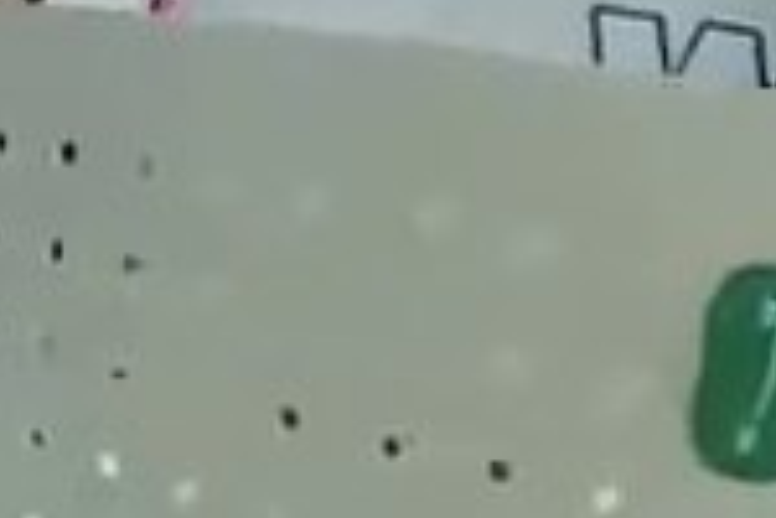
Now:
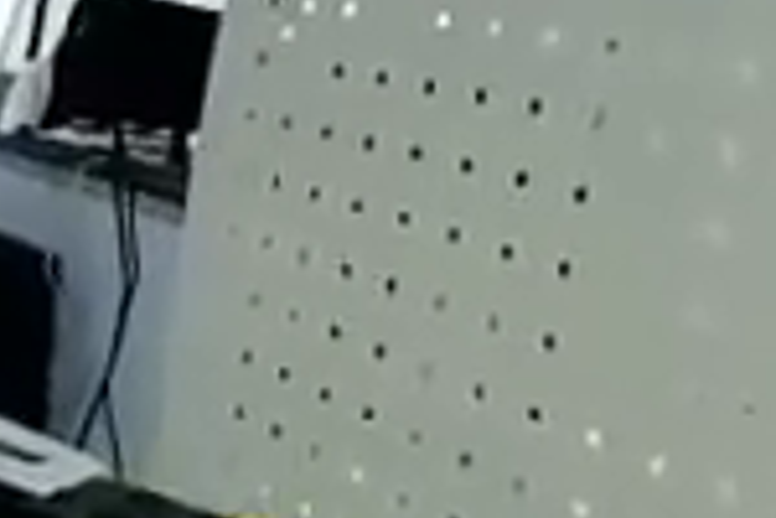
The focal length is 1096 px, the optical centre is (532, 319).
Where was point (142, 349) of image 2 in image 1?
out of view
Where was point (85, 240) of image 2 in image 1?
out of view
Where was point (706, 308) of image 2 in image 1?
out of view
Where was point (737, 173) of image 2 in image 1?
out of view
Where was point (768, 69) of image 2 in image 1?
out of view
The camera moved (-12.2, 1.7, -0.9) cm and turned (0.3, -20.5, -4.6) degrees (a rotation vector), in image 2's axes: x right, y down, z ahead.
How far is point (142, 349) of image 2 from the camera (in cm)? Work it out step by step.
Same point in image 1: out of view, so can't triangulate
Estimated depth ≈ 247.8 cm
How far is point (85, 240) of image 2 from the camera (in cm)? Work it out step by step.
Same point in image 1: out of view, so can't triangulate
Estimated depth ≈ 252.9 cm
